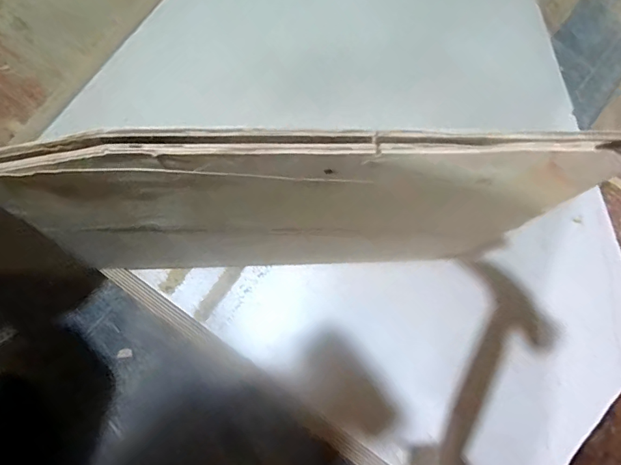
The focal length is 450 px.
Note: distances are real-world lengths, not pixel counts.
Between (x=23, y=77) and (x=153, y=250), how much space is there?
1.111 feet

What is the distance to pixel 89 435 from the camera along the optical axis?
20.04 inches

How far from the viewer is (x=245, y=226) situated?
0.38 metres

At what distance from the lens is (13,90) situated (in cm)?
60.3

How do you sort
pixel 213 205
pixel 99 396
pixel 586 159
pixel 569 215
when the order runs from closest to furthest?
pixel 586 159, pixel 213 205, pixel 99 396, pixel 569 215

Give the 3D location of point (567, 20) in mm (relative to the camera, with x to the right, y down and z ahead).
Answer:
(374, -310, 677)

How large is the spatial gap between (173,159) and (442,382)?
431 millimetres

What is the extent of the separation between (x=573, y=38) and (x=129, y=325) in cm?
74.4

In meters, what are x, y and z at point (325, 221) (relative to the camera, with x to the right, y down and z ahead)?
(0.012, -0.010, 0.383)

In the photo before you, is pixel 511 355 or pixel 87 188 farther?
pixel 511 355

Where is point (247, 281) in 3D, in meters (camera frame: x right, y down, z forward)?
(-0.078, 0.061, 0.547)

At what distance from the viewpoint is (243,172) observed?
27.0 centimetres

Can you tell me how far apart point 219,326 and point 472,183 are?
35.0cm

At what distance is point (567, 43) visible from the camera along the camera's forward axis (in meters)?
0.67

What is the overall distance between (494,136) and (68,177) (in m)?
0.25

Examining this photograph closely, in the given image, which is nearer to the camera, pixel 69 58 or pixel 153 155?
pixel 153 155

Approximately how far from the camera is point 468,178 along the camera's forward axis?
30.1cm

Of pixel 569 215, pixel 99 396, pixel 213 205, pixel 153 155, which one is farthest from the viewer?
pixel 569 215

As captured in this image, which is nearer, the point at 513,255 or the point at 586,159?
the point at 586,159

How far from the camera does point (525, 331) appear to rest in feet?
1.82

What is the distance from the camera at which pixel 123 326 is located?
561 millimetres

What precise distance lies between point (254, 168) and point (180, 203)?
85 millimetres

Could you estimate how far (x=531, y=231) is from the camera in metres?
0.62
